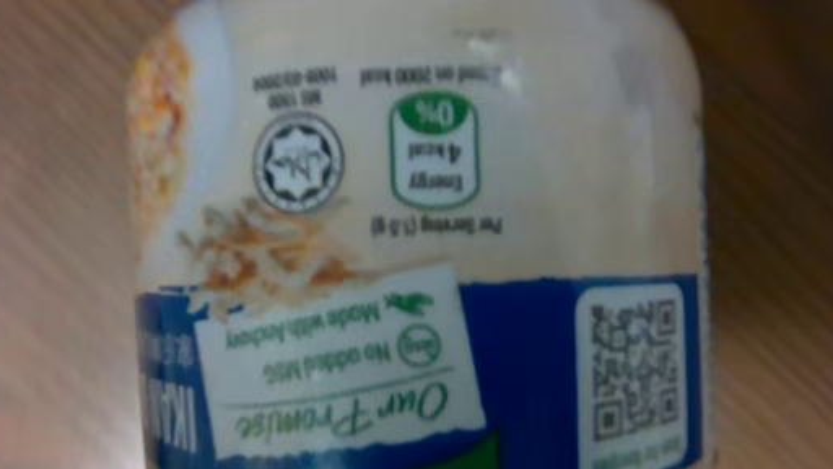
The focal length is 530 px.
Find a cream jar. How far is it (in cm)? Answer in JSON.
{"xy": [422, 245], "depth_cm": 5.1}
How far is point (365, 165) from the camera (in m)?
0.051
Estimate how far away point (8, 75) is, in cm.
12.4
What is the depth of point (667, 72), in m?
0.061
